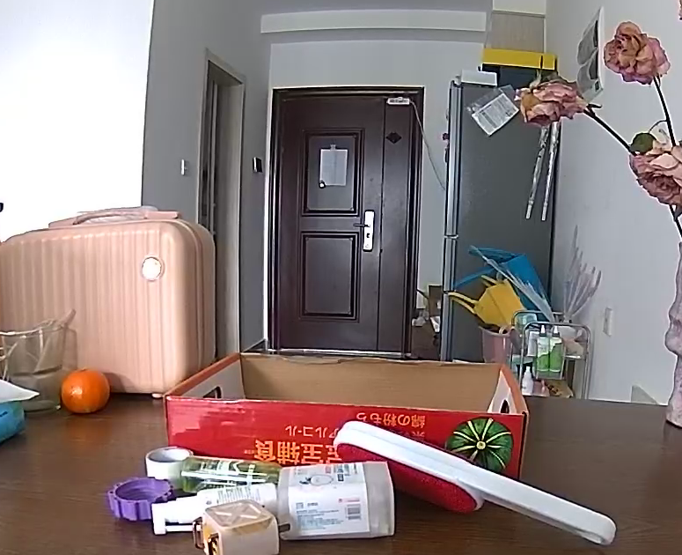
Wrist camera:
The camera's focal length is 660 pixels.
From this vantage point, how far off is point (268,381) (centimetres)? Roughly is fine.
around 80cm
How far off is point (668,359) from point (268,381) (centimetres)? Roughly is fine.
around 113cm
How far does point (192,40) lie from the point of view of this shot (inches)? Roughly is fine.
around 142in
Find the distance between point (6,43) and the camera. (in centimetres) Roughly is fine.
around 314cm
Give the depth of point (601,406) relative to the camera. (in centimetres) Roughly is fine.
around 83cm
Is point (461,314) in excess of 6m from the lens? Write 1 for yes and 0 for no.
0
